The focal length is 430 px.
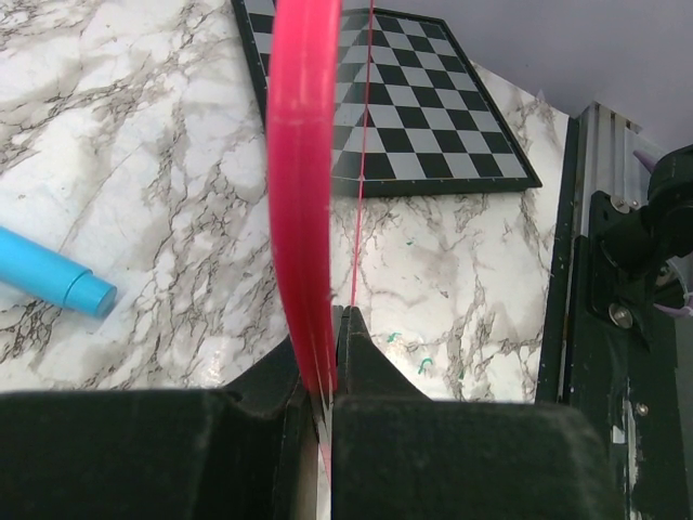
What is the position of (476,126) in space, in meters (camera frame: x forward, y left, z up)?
(0.519, -0.157, 0.171)

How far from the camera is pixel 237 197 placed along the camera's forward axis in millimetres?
383

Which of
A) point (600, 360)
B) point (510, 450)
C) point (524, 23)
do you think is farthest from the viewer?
point (524, 23)

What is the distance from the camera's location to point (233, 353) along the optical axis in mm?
315

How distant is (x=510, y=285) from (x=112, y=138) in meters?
0.405

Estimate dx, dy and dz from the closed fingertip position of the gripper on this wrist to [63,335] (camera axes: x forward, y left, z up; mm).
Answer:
(136, 188, -29)

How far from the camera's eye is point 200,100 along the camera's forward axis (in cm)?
42.7

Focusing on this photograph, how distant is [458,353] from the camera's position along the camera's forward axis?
1.233ft

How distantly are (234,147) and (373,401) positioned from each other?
0.412m

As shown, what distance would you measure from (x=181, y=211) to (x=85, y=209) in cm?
7.2

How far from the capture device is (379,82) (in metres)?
0.500

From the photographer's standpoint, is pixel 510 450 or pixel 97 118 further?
pixel 97 118

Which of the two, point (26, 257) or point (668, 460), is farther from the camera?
point (668, 460)

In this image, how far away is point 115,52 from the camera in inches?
16.70

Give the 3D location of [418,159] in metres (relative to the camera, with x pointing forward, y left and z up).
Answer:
(0.454, -0.074, 0.113)

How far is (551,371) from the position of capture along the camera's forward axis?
0.403 metres

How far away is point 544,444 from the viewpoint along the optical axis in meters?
0.032

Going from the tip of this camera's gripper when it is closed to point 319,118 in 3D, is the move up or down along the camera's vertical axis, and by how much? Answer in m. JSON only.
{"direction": "up", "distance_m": 0.039}

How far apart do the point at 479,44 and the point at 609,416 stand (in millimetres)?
562

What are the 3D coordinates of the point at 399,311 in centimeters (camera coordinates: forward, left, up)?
(37.8, -4.4, -4.1)

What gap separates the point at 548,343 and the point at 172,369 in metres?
0.342

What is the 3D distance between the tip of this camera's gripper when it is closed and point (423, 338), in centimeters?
23.9

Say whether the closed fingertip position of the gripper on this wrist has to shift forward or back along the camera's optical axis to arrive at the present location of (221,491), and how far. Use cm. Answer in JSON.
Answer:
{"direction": "back", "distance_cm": 11.1}

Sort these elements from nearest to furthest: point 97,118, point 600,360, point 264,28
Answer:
1. point 97,118
2. point 600,360
3. point 264,28

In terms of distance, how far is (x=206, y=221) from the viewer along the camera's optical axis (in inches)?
14.24

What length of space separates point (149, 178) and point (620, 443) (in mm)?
483

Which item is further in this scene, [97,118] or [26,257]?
[97,118]
